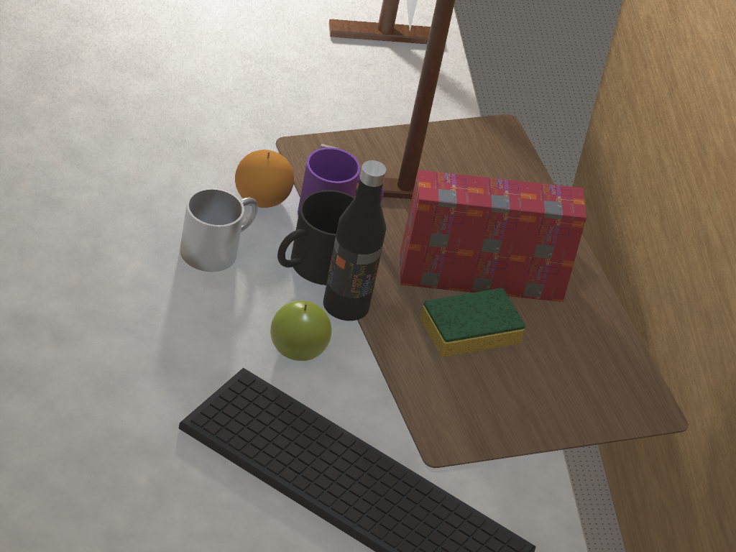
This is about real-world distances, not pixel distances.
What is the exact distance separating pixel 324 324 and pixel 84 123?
52.0 cm

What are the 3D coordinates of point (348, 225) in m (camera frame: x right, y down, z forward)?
(-0.024, -0.063, 3.487)

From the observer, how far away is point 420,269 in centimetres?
362.5

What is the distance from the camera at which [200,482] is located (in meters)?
3.338

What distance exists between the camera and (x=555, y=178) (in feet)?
16.248

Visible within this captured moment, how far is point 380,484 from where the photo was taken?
335.7cm

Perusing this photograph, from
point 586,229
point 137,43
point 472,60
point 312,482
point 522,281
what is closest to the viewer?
point 312,482

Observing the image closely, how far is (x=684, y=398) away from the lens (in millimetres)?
4049

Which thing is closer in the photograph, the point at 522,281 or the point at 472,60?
the point at 522,281

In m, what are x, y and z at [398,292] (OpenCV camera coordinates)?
(0.039, 0.022, 3.633)

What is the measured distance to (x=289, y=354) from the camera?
137.23 inches

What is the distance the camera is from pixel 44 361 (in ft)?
11.305

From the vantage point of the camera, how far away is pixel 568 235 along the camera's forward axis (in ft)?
11.776

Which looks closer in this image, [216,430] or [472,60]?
[216,430]

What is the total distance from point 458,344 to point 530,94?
1634 mm

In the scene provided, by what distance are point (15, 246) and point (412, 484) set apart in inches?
24.42

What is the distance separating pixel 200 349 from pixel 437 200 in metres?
0.352

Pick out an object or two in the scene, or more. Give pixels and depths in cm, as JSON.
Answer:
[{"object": "box", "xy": [491, 235], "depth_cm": 358.8}, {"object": "mug", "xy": [214, 228], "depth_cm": 356.1}]
